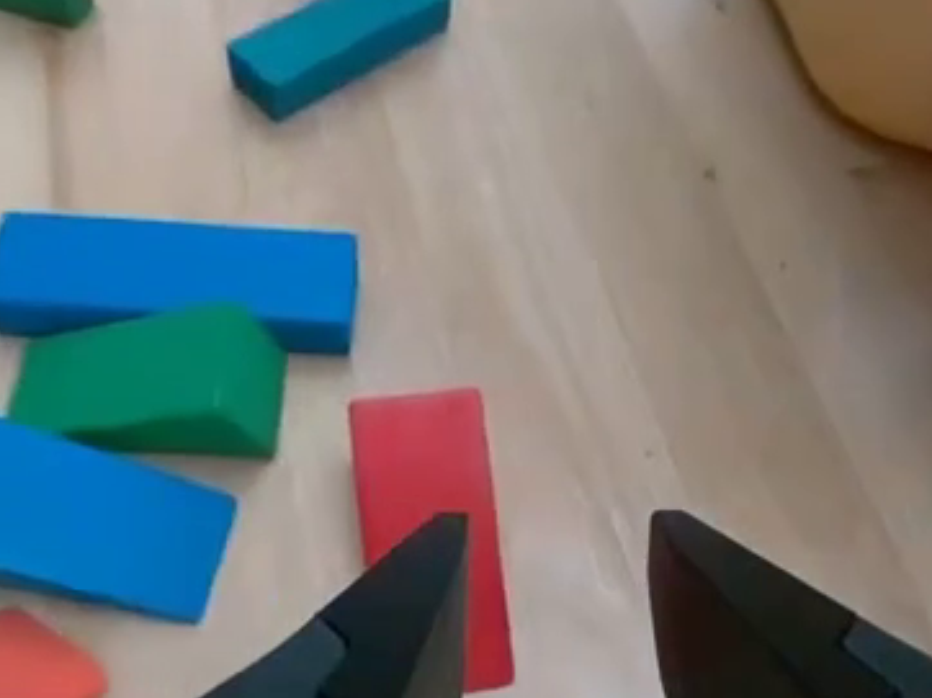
How far should I advance the hand so its fingertips are level with the green block @ <160, 382>?
A. 82 millimeters
B. 209 millimeters
C. 335 millimeters
D. 131 millimeters
Answer: A
What's the range from the camera to the red block @ <418, 431>?
A. 86 millimeters
B. 381 millimeters
C. 181 millimeters
D. 804 millimeters
Answer: C
